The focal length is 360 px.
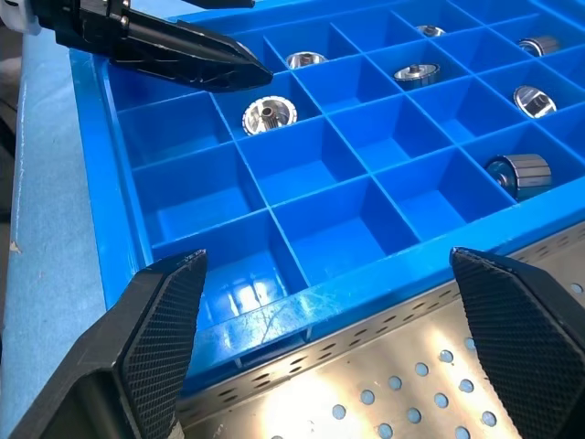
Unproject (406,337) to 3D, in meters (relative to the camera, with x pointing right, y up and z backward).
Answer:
(0.062, -0.061, -0.184)

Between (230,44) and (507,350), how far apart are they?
0.183 m

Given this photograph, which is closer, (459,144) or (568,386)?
(568,386)

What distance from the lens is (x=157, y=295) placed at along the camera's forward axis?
72mm

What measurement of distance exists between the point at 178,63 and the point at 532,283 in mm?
178

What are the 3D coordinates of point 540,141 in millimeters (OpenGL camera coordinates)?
(154, 47, -215)

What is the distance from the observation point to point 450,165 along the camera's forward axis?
0.212 m

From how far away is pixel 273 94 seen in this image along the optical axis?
247 mm

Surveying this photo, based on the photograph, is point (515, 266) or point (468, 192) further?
point (468, 192)

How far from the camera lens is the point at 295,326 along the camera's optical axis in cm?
12.1

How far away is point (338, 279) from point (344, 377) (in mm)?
68

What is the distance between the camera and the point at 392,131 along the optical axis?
249mm

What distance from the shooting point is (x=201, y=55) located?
18.3 centimetres

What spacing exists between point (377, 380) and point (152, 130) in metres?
0.194

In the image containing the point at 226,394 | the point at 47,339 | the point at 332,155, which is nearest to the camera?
the point at 226,394

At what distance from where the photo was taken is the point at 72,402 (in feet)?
0.178

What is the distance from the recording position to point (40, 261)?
0.673ft

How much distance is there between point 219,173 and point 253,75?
2.30 inches

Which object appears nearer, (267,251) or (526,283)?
(526,283)

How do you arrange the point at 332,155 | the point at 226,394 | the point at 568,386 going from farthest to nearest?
1. the point at 332,155
2. the point at 226,394
3. the point at 568,386

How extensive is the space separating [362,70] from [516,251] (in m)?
0.163

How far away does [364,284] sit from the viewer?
0.131 metres

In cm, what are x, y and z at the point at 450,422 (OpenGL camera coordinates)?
(7.6, -9.4, -16.4)
